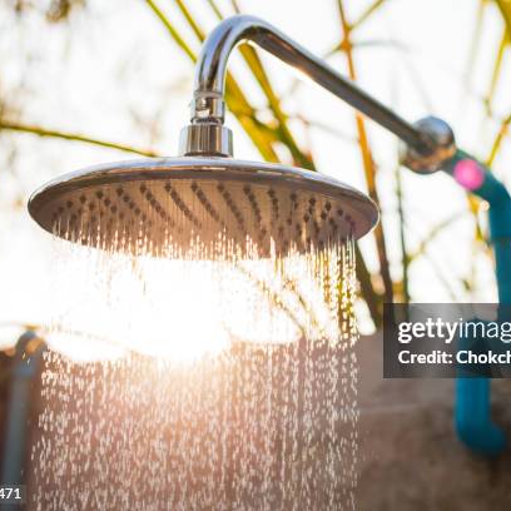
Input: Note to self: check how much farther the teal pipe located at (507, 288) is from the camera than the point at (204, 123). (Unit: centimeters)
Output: Roughly 25.4 centimetres
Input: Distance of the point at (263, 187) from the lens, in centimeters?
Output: Roughly 75.2 centimetres
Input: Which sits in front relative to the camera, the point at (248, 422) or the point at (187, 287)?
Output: The point at (187, 287)
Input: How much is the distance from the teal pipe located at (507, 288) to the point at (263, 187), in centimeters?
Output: Roughly 36.3 centimetres
